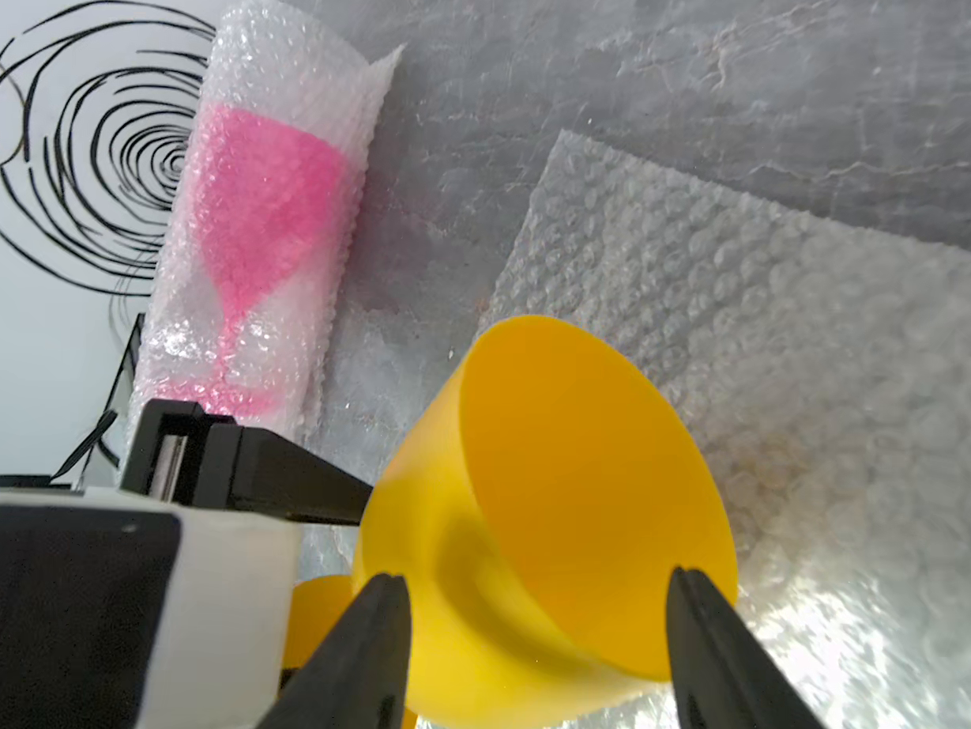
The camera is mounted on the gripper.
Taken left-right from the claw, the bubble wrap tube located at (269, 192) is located 158 mm left.
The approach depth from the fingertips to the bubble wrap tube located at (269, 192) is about 236 mm.
